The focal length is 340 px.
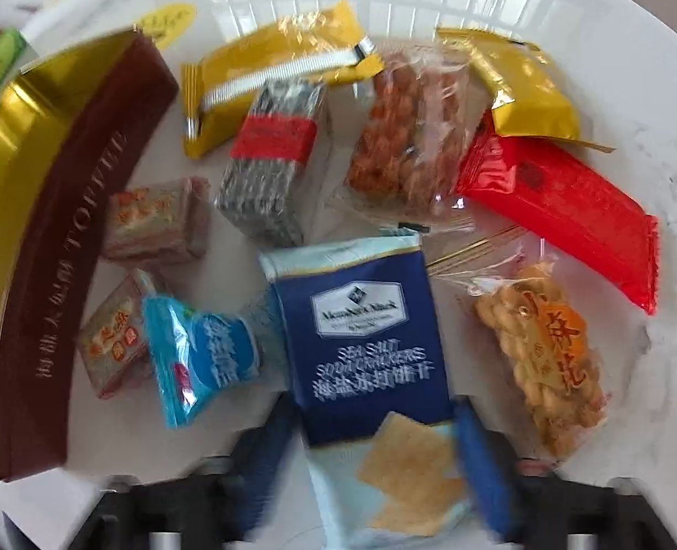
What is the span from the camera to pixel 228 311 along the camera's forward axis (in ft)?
0.487

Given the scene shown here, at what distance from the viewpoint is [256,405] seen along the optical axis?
0.453ft

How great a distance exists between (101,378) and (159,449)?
0.147ft

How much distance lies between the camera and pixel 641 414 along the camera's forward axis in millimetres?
119

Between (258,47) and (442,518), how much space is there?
269mm

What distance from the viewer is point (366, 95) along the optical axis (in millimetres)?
173

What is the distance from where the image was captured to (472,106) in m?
0.143

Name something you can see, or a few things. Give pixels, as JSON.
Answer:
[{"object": "worktop", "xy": [676, 435]}]

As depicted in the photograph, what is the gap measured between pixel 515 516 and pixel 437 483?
0.155 feet

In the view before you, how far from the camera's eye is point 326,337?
111mm

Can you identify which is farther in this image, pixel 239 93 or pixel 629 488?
pixel 239 93

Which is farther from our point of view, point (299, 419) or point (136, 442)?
point (136, 442)

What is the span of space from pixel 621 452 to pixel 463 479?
111 mm

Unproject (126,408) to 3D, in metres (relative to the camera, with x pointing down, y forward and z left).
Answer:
(0.065, 0.142, 0.112)

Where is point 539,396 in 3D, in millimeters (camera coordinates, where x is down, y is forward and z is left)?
(48, 113, -80)

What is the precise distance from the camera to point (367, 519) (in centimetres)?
9.5

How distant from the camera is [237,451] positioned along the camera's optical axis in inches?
3.15

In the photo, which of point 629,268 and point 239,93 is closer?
point 629,268
